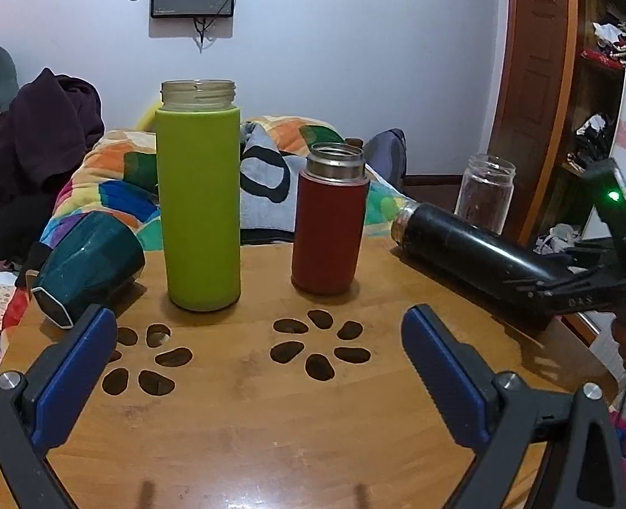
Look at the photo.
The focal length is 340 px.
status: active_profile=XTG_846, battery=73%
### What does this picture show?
A wooden table with flower-shaped cutouts holds several bottles, a cup and a glass jar, with gripper fingers in the foreground and a colourful bedspread behind.

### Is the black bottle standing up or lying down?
The black bottle is lying on its side.

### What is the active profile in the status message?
XTG_846

### The spot at pixel column 382, row 239 nearer to the lens than the spot at pixel column 266, row 53?
Yes

### What's the distance from my viewpoint to the red flask at column 330, row 228, in inches? Roughly is fine. Just the number.
11

### If I'm looking through this camera, how far away is the green bottle at column 198, row 206, in inches? Roughly is fine. Just the number.
9

### Tell me if the dark teal cup at column 86, row 268 is nearer to the camera than 5 inches.
No

